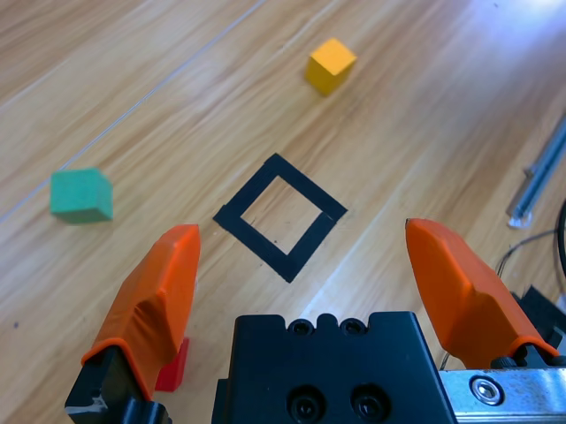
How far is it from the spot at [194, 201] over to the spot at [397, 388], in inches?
Straight line: 12.6 inches.
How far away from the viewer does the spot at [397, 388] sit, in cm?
It's roughly 6.4 centimeters from the lens.
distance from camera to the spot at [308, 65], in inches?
It's about 15.7 inches away.
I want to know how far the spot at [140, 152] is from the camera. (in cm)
Close to 37.1 centimeters.
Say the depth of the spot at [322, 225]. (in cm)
36.7 centimeters, roughly.
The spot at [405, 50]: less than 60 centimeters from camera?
Yep
